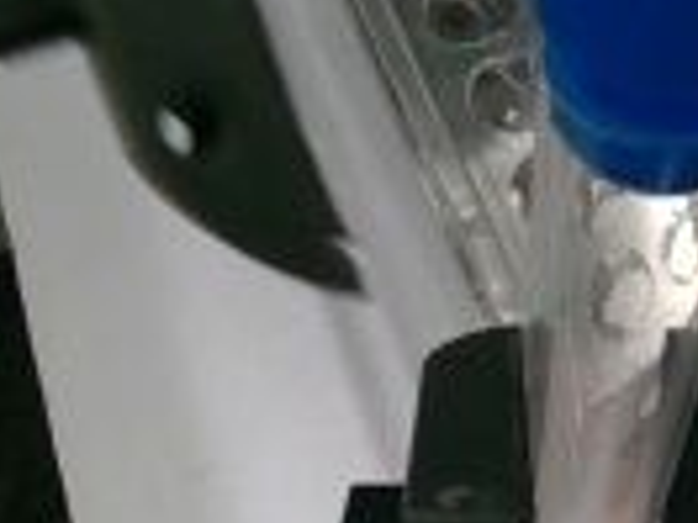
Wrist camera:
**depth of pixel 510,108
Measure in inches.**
Approx. 8.7 inches

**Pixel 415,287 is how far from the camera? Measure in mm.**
Approx. 289 millimeters

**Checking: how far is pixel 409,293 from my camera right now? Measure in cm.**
Approx. 28.9 centimeters

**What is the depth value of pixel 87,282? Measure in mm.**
Approx. 302 millimeters

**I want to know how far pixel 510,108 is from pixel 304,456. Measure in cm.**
Approx. 9.9 centimeters

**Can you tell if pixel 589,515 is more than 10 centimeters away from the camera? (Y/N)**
N

